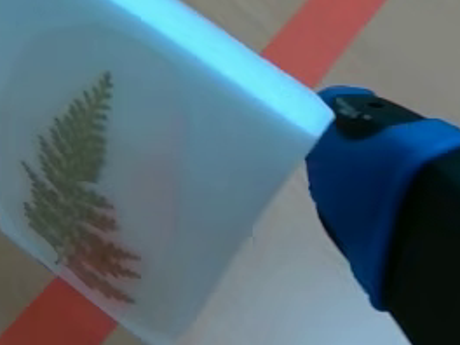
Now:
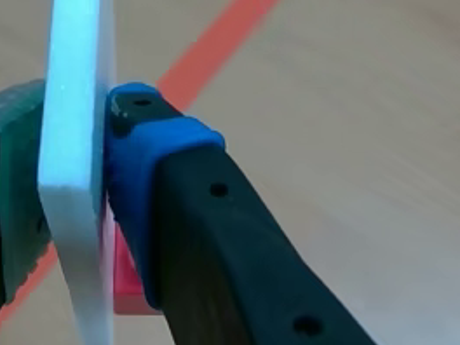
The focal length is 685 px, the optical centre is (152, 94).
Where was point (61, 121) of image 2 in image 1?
moved
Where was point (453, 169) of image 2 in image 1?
out of view
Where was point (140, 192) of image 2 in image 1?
on the gripper
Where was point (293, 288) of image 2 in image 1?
on the gripper
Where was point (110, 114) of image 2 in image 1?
on the gripper
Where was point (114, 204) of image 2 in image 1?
on the gripper
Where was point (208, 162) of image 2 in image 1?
on the gripper
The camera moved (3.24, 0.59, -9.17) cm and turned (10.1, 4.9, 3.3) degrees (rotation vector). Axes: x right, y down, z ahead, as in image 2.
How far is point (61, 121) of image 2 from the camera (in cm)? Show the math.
Match in image 1: it moved, so can't triangulate
Depth ≈ 9.3 cm
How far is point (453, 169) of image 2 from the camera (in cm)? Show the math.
Match in image 1: out of view, so can't triangulate
Depth ≈ 32.9 cm
